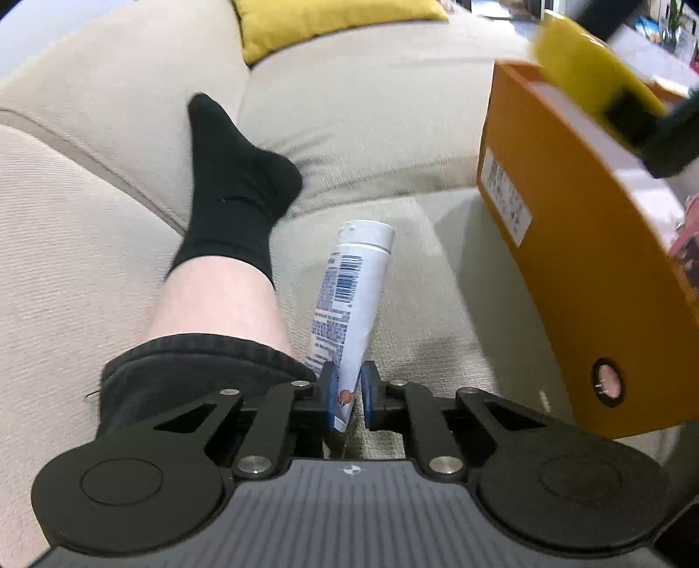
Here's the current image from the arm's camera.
<question>Which one is closer to the lens, the orange box at <559, 262> or the black sock at <236, 192>, in this image?</question>
<answer>orange box</answer>
<question>Which one is closer to the lens, the spot at <491, 266> or the spot at <209, 386>, in this image?</question>
<answer>spot at <209, 386></answer>
<question>Which one is closer to the lens, the white tube at <350, 280> or the spot at <183, 296>, in this image?</question>
<answer>white tube at <350, 280></answer>
<question>Which one is closer to the lens, the spot at <500, 273> or the spot at <286, 416>, in this image?</question>
<answer>spot at <286, 416></answer>
<question>Which one is closer to the lens, the spot at <549, 116> or the spot at <185, 227>, in this image?</question>
<answer>spot at <549, 116></answer>
<question>How much distance lies between the white tube at <350, 280> and the spot at <549, 116>, point to point, in centimeters? Leave out the unit.</question>
<answer>12.5</answer>
